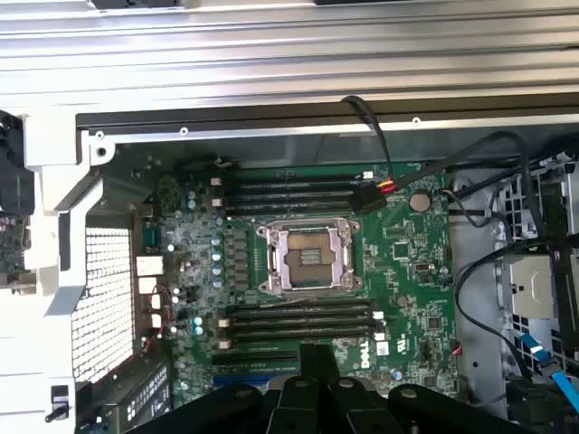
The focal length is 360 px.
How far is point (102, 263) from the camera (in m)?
0.273
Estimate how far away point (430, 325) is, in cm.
35.6
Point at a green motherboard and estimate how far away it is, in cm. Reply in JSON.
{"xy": [251, 302], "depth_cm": 35.8}
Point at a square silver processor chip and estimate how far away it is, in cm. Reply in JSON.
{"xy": [308, 249], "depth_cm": 35.8}
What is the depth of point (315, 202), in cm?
36.0
